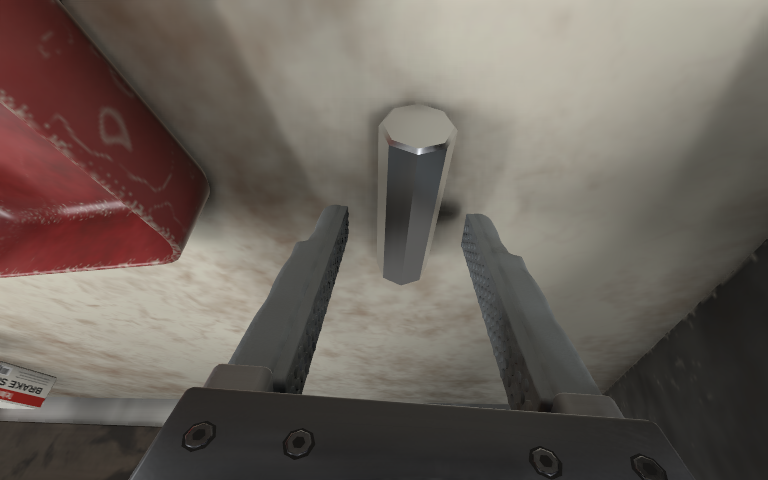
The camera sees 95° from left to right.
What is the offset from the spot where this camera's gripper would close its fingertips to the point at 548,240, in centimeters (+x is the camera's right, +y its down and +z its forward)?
(8.7, 0.7, 4.3)

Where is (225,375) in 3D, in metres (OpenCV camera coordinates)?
(-0.032, 0.028, 0.073)

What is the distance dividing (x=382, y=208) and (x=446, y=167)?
3.6cm

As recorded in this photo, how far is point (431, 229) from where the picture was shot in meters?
0.172

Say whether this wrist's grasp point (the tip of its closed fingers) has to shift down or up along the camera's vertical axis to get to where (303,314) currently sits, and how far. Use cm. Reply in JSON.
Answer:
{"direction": "down", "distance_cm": 2.7}

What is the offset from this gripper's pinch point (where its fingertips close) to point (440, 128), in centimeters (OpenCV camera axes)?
(1.1, -3.5, -3.5)

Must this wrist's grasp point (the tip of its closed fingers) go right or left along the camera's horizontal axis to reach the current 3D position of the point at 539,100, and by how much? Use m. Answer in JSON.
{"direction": "right", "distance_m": 0.050}

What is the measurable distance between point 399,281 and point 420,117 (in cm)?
9.7

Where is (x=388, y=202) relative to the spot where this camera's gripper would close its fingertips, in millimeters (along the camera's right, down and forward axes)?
(-8, -9, -14)

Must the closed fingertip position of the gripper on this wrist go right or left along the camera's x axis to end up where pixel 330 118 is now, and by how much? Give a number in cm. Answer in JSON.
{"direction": "left", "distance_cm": 3.3}

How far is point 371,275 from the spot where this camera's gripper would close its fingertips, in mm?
97

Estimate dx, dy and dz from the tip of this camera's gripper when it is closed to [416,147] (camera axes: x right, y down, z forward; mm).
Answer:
(1, -26, -42)

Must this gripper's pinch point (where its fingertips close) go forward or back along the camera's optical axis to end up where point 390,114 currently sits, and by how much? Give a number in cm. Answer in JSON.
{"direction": "back", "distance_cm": 3.1}

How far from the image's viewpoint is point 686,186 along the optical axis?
170 mm

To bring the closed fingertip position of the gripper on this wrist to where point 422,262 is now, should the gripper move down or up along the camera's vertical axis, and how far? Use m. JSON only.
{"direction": "down", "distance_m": 0.019}

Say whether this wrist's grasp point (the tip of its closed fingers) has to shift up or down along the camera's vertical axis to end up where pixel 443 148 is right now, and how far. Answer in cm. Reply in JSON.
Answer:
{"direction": "up", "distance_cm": 2.6}

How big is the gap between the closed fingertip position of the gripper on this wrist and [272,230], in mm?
95

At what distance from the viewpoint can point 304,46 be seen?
0.127m

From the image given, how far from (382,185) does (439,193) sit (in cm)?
2.5

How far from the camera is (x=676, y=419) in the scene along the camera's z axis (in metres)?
0.301
